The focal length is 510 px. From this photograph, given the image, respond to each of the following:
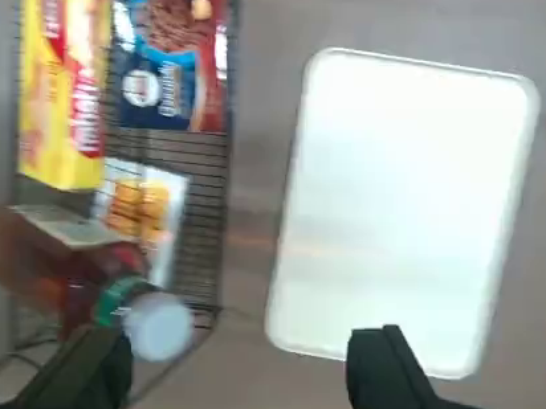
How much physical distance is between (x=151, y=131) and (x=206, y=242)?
15.3 cm

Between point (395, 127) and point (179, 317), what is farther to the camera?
point (395, 127)

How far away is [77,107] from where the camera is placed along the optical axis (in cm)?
40.2

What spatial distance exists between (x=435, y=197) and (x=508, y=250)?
111 mm

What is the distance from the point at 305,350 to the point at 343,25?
402 mm

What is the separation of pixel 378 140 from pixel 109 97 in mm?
316

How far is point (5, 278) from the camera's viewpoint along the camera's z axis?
0.425 m

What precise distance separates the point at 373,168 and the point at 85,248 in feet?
1.180

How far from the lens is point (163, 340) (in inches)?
12.75

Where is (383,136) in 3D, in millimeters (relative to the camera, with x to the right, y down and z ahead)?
(131, -80, 604)

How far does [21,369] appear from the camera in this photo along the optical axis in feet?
2.284

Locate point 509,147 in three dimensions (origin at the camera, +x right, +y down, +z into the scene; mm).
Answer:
(277, -67, 594)

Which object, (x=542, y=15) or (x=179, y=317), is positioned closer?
(x=179, y=317)

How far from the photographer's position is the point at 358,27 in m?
0.583

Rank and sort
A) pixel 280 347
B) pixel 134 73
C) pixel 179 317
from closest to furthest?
pixel 179 317 → pixel 134 73 → pixel 280 347

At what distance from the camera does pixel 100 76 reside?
0.409 m

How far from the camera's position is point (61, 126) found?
1.350 feet

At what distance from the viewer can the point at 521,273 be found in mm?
626

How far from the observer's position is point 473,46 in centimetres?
57.9

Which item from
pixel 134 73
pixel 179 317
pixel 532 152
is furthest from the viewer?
pixel 532 152

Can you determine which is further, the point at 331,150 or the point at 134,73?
the point at 331,150

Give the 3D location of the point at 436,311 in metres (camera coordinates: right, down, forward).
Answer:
(0.202, 0.132, 0.640)

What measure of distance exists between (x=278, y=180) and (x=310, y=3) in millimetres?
212
